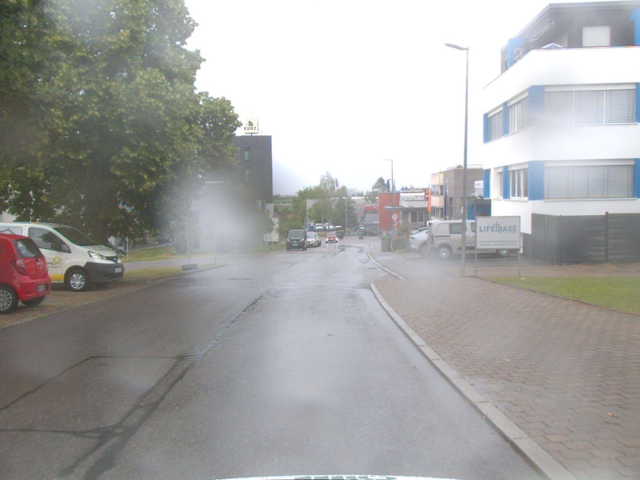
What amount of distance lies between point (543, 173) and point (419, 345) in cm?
2240

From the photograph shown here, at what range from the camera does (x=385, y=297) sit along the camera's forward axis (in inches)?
614

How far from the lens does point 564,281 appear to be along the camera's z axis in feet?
64.2

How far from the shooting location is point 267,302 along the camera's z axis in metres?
14.6

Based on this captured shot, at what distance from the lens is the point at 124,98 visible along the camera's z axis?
1647 cm

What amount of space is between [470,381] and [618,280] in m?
14.3

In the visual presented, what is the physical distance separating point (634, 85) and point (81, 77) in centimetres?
2378

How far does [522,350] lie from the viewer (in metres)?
8.27

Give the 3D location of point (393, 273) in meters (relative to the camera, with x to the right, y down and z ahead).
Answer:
(2.81, 1.21, 24.72)

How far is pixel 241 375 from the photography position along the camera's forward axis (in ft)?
23.0

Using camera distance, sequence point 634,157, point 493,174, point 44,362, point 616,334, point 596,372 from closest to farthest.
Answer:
1. point 596,372
2. point 44,362
3. point 616,334
4. point 634,157
5. point 493,174

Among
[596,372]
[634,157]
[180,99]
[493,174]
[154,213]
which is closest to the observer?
[596,372]

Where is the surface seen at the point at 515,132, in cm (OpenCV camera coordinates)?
(971, -509, 3212)

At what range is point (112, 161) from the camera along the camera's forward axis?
62.2 feet

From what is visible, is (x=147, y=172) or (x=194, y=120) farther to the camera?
(x=194, y=120)

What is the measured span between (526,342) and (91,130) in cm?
1287

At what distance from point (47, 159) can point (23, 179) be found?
14.2ft

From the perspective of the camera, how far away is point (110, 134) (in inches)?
715

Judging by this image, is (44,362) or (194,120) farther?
(194,120)

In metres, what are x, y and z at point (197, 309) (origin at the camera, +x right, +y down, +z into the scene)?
(-2.48, 1.35, 13.07)

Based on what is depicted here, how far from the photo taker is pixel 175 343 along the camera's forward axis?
9.04m

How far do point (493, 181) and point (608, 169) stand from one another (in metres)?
8.65

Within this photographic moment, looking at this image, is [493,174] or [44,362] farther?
[493,174]
